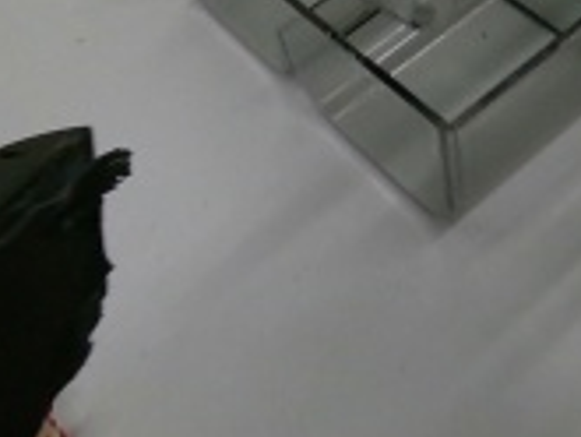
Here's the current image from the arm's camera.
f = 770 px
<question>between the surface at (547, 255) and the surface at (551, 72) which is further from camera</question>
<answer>The surface at (547, 255).</answer>
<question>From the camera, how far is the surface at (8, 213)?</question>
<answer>3 inches.</answer>
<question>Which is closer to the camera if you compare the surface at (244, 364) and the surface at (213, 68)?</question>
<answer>The surface at (244, 364).</answer>
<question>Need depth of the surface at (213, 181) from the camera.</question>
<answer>8 inches.</answer>
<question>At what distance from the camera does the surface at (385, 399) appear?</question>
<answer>6 inches.</answer>
